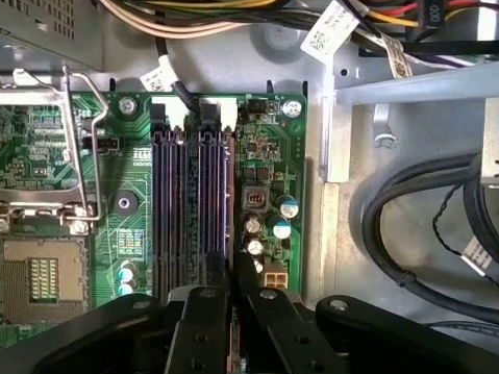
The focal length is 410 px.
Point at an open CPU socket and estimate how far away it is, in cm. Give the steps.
Location: (39, 278)
Edge pixels: (41, 239), (41, 321)
Span in the image = 321 - 239 = 82 px
Actual span ≈ 4.0 cm
Depth = focal length · actual span / span in the image = 410 · 4.0 / 82 = 20.0 cm
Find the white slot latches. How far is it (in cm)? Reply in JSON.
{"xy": [227, 111], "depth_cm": 16.5}
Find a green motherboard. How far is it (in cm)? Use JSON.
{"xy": [128, 222], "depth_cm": 18.7}
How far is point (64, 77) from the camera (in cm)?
15.5
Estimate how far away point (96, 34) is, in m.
0.178
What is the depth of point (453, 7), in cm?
15.8
